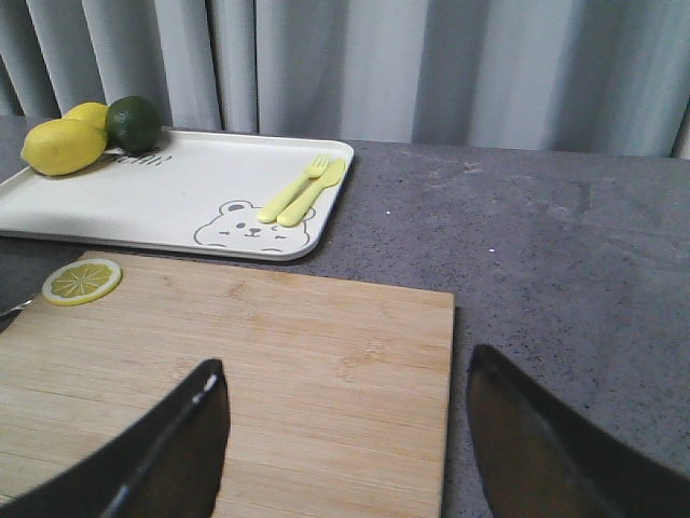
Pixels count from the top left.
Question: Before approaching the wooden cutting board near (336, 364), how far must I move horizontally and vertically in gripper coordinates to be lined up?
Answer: 8 millimetres left, 129 millimetres down.

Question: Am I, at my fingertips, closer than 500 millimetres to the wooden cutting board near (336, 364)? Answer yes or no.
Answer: Yes.

